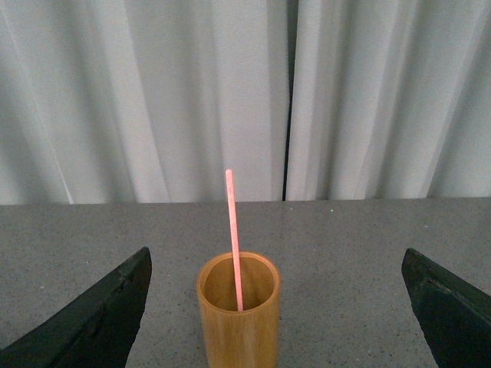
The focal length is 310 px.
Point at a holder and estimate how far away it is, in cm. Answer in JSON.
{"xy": [238, 314], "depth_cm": 25.9}
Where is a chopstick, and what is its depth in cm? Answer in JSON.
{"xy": [234, 238], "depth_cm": 31.3}
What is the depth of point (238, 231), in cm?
56.4
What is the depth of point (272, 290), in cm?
29.4
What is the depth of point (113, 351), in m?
0.078
